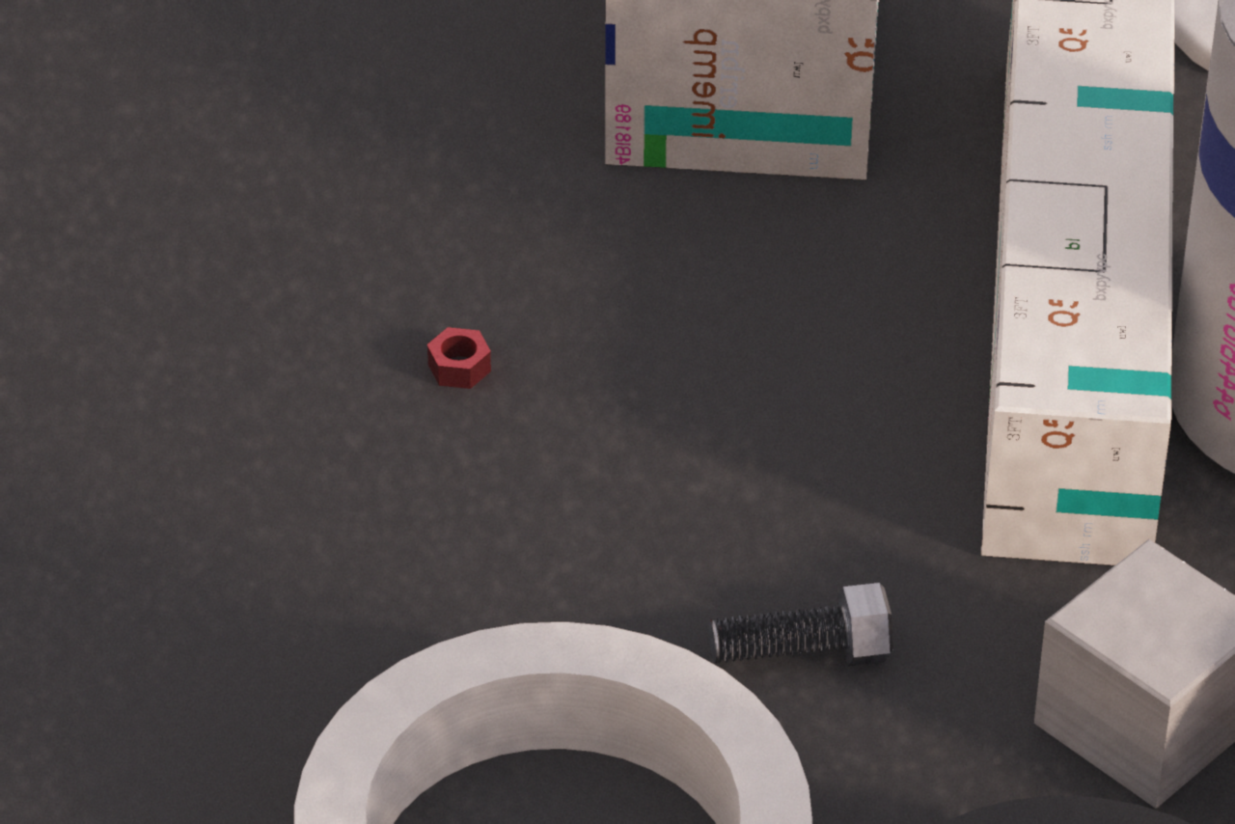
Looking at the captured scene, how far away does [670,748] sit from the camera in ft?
2.95

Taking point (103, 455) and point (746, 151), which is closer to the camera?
point (103, 455)

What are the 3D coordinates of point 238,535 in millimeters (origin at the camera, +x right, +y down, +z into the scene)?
(-84, 28, 958)

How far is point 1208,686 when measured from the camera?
888 mm

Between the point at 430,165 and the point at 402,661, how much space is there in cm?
18.6

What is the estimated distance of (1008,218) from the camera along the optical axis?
0.96 meters

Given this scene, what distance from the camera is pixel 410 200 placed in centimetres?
103.8

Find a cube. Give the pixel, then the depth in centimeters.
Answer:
(1142, 672), 88.4 centimeters

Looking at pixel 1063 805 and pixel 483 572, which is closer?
pixel 1063 805

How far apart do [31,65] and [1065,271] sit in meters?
0.28

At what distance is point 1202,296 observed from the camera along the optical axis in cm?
94.6

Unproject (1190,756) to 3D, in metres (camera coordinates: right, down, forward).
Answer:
(0.120, 0.072, 0.900)

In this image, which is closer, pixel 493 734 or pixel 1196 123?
pixel 493 734

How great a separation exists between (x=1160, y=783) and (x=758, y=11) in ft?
0.72

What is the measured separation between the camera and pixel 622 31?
40.04 inches

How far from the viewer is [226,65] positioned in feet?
3.52

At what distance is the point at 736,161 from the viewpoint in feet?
3.42

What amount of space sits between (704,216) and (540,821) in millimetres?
193
